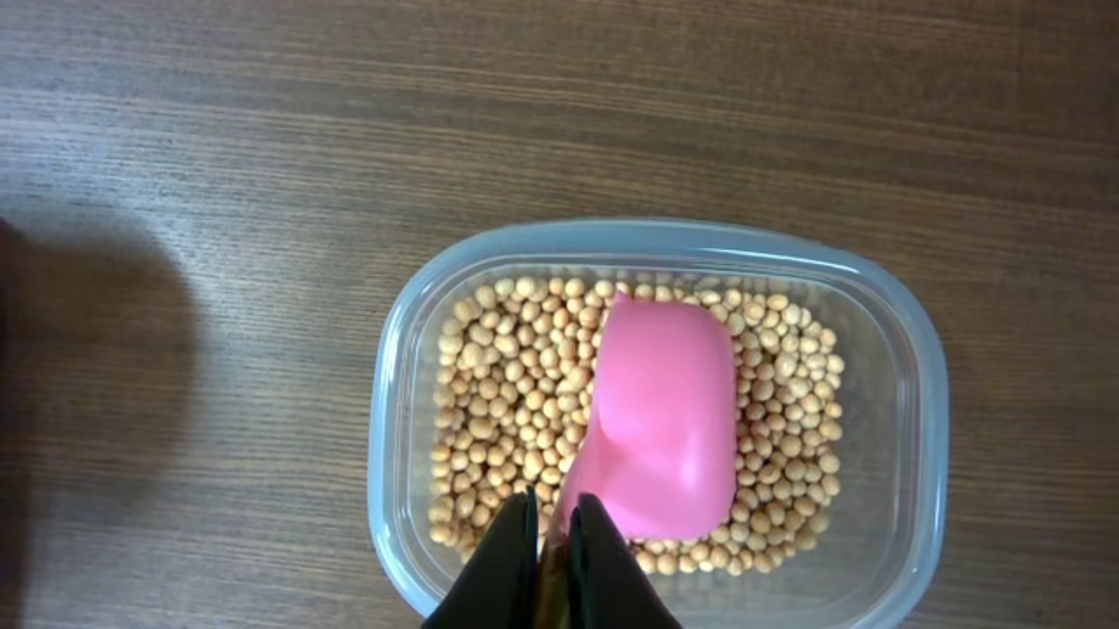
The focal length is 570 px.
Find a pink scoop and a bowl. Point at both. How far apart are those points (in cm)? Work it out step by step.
Pink scoop: pixel (654, 462), depth ≈ 15.6 cm
Bowl: pixel (852, 584), depth ≈ 16.6 cm
Offset across the image ≈ 7.2 cm
Depth offset = 16.6 − 15.6 = 1.0 cm
Total distance = √(offset across the image² + depth offset²) = √(7.2² + 1.0²) = 7.3 cm
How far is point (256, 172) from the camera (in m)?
0.23
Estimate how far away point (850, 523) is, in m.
0.18
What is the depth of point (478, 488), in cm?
17.9
